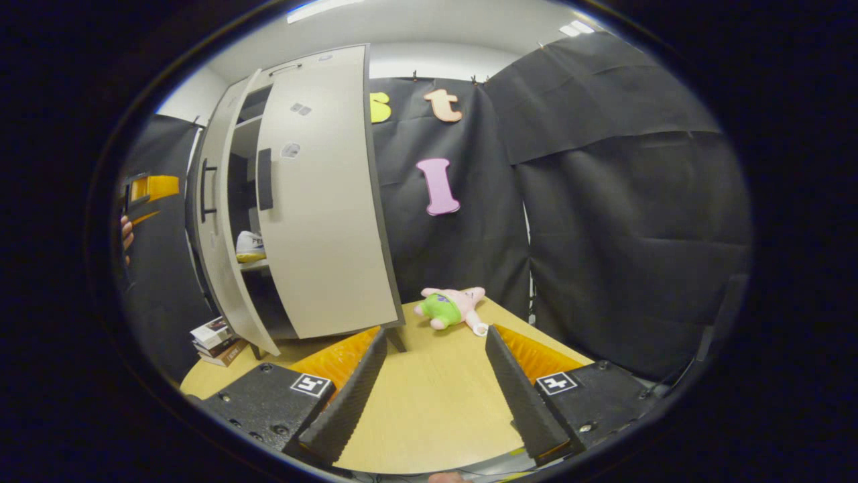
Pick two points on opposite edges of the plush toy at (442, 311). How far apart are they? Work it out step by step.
True size: about 20.2 cm
Endpoints: (415, 312), (475, 311)
Apparent size = sqrt((475 - 415)^2 + (312 - 311)^2) = 60 px
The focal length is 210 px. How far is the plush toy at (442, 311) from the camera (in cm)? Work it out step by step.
Distance = focal length * true size / apparent size = 210 * 20.2 / 60 = 70.7 cm
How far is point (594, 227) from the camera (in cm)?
67.8
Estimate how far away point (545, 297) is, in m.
1.048
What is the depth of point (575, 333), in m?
0.847
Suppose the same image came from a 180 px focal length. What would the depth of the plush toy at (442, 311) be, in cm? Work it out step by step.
Distance = focal length * true size / apparent size = 180 * 20.2 / 60 = 60.6 cm
